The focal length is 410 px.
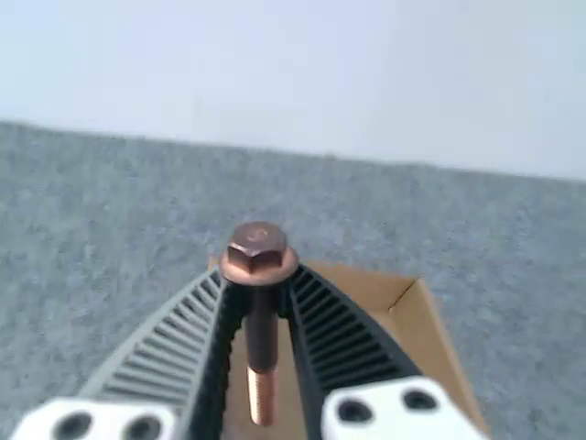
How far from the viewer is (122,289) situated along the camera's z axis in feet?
0.86

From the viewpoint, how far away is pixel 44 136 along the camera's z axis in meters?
0.34

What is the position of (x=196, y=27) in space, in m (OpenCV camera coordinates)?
(-0.075, -0.148, 0.319)

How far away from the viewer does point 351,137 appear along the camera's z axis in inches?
16.53

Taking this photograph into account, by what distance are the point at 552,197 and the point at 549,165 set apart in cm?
4.9

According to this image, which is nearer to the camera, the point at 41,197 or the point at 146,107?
the point at 41,197

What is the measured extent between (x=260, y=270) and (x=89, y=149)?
29.9cm

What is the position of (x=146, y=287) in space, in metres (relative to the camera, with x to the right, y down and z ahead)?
(-0.095, 0.042, 0.266)

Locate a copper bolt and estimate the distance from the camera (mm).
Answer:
[258,253], 99 mm

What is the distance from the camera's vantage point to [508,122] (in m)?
0.44

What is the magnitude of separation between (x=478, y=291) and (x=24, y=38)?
39.8cm

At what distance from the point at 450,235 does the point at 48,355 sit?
0.33m

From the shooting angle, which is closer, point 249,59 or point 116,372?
point 116,372

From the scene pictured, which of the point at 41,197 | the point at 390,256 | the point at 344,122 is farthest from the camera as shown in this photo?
the point at 344,122

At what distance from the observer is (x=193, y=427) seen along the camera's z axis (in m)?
0.07

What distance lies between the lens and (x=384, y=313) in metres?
0.30

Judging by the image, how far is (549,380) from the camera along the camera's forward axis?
11.54 inches

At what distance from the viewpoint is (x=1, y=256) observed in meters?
0.26
